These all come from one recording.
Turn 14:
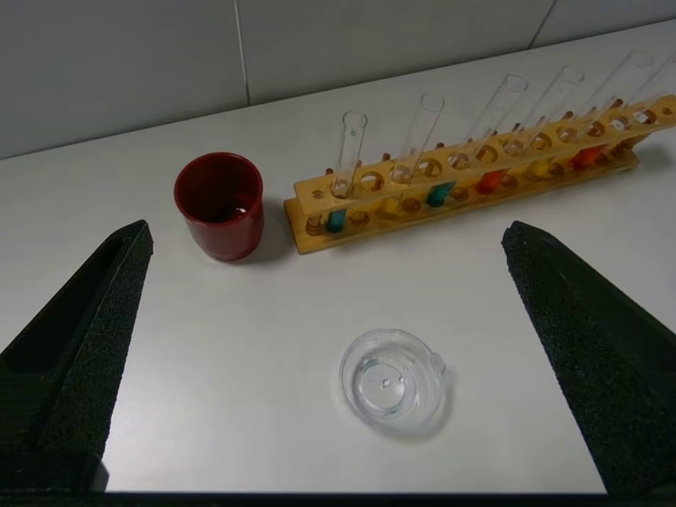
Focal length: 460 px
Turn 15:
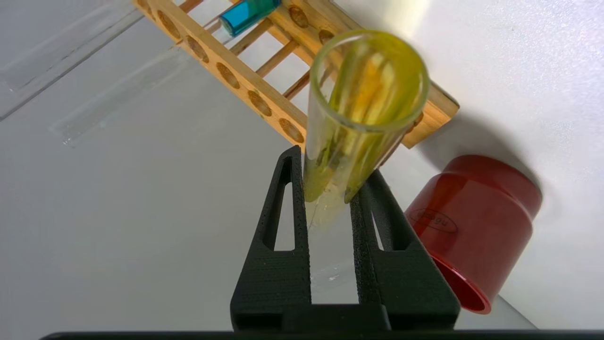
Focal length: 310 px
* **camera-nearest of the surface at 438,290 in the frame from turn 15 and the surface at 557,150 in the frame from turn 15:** The surface at 438,290 in the frame from turn 15
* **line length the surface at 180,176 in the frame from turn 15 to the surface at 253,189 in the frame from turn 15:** 10cm
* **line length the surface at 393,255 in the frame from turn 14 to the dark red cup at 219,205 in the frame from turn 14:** 20cm
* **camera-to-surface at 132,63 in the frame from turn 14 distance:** 47cm
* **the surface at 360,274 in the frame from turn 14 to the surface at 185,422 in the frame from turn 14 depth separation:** 8cm
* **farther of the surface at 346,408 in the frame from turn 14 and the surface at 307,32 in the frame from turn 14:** The surface at 307,32 in the frame from turn 14
